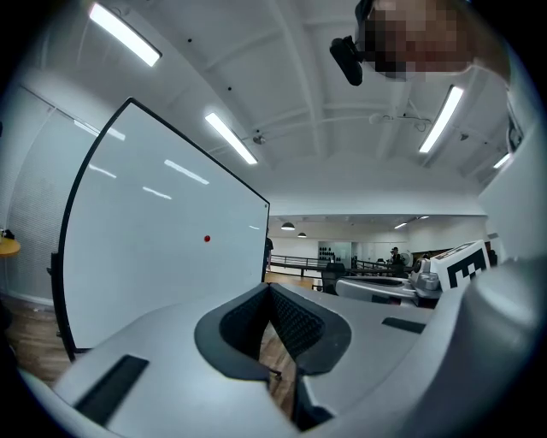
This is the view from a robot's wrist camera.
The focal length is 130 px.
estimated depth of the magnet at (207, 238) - 0.556 metres
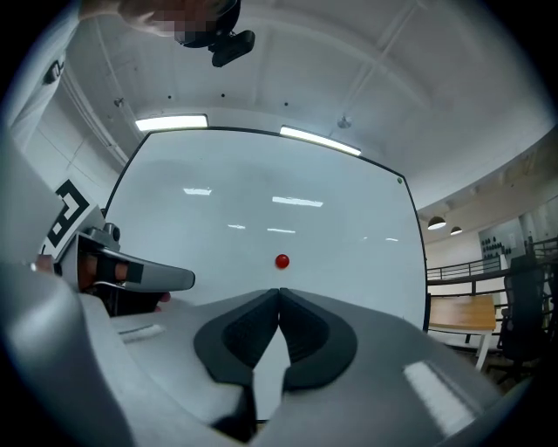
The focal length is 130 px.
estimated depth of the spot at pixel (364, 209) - 0.375 metres
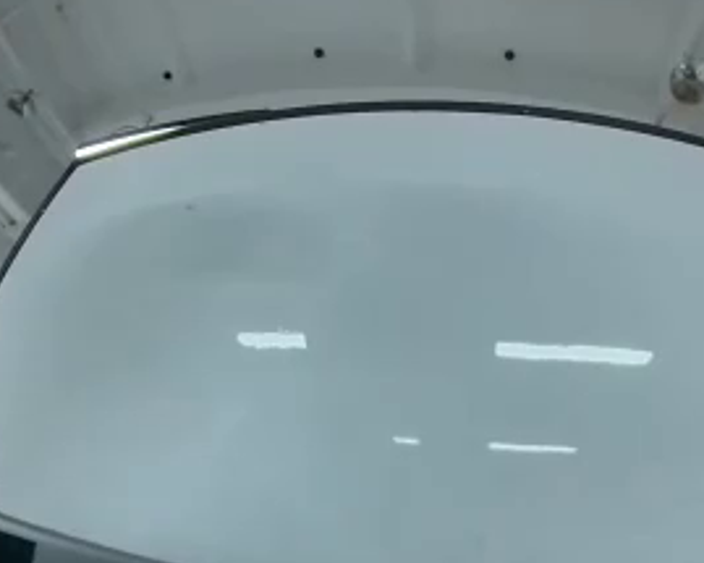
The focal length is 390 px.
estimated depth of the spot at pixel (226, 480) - 0.229 metres
